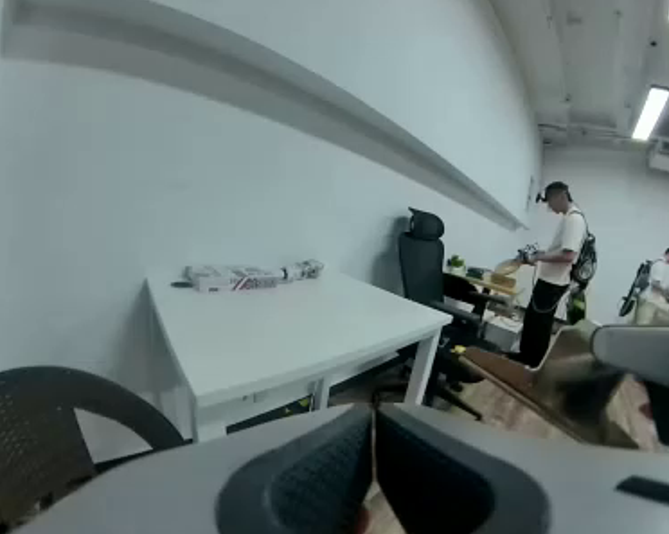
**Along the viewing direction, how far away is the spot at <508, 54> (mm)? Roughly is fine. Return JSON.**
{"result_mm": 1931}

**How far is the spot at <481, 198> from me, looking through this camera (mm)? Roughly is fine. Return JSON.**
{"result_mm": 2413}

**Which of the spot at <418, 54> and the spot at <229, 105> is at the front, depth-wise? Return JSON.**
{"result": "spot at <229, 105>"}

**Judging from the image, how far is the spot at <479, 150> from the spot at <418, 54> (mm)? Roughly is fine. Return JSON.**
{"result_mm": 1010}

